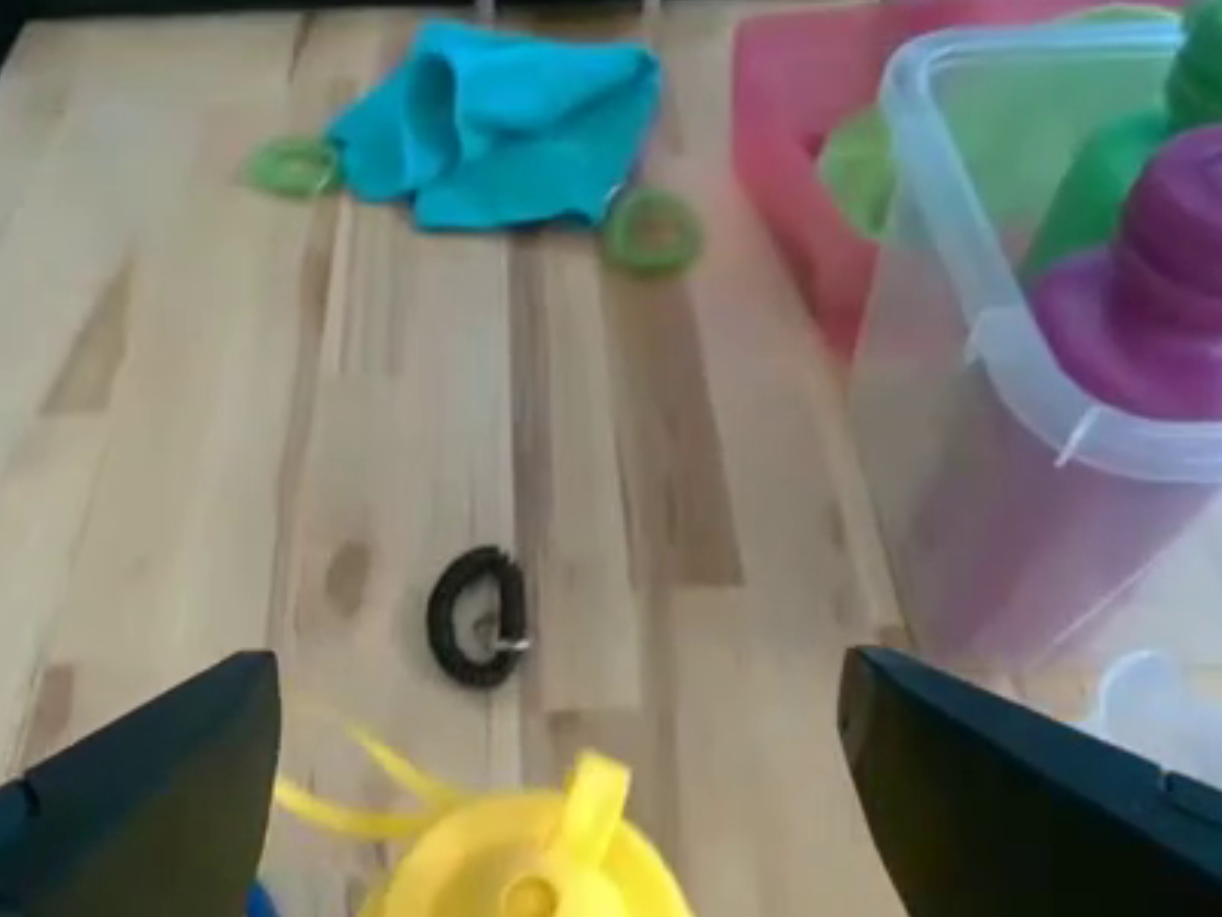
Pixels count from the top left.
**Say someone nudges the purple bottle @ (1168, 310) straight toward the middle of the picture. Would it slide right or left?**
left

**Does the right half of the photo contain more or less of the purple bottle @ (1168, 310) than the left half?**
more

